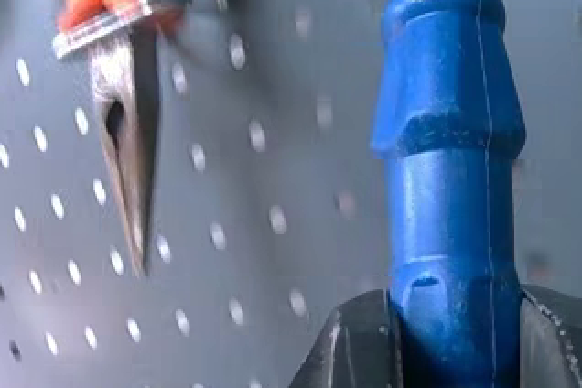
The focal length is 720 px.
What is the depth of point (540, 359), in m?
0.082
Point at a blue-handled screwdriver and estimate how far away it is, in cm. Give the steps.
Position in the image: (449, 268)
Edge pixels: (390, 267), (514, 266)
Apparent size = sqrt((514 - 390)^2 + (267 - 266)^2) = 124 px
Real size: about 1.6 cm
Distance from the camera = focal length * real size / apparent size = 720 * 1.6 / 124 = 9.3 cm
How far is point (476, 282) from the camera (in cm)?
9.0
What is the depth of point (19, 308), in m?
0.279
